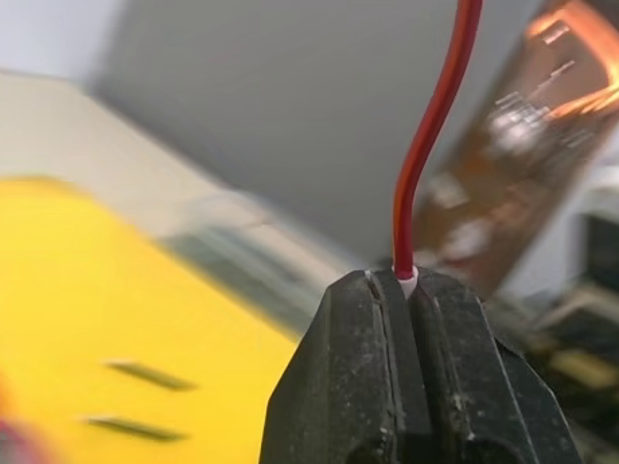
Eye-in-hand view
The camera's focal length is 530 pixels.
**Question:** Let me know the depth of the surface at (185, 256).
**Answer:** The depth is 505 mm.

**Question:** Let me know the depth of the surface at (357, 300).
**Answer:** The depth is 74 mm.

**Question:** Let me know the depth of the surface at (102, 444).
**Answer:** The depth is 279 mm.

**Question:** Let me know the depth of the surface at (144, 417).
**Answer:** The depth is 307 mm.

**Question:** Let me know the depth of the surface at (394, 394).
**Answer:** The depth is 59 mm.

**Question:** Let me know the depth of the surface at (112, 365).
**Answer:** The depth is 331 mm.

